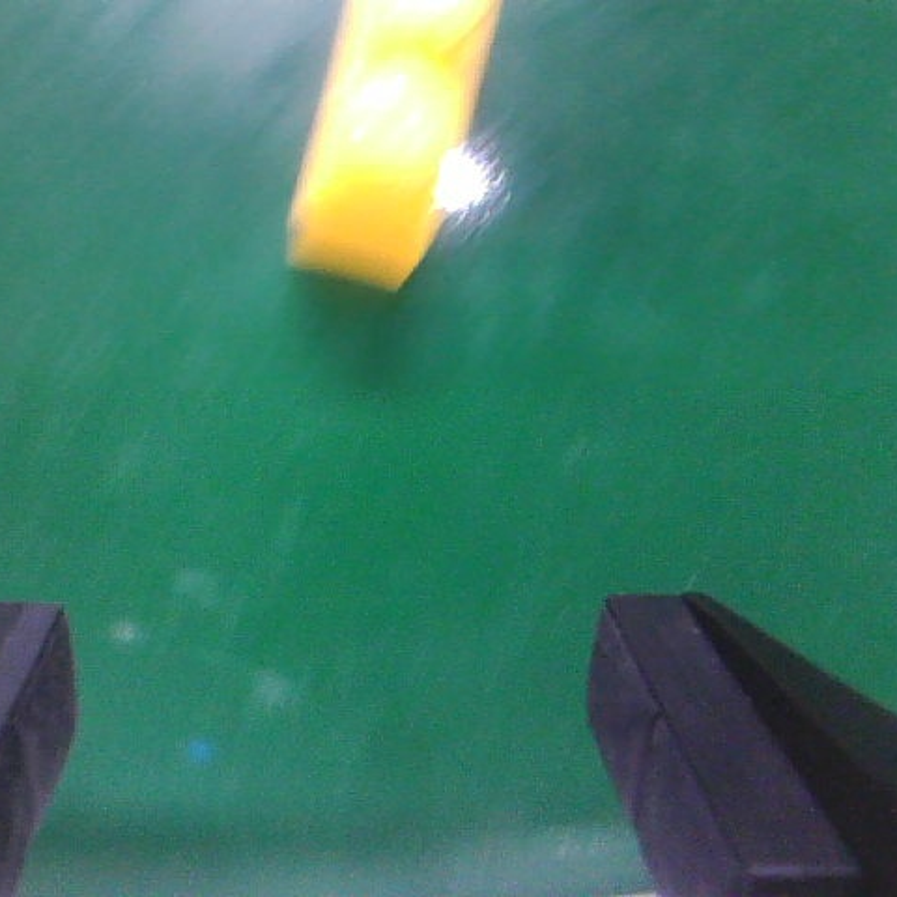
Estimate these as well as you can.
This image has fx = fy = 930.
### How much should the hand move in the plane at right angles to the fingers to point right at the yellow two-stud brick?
1.7 centimeters right / 7.1 centimeters up

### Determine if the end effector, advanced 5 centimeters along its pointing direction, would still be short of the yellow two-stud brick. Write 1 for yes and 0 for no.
1

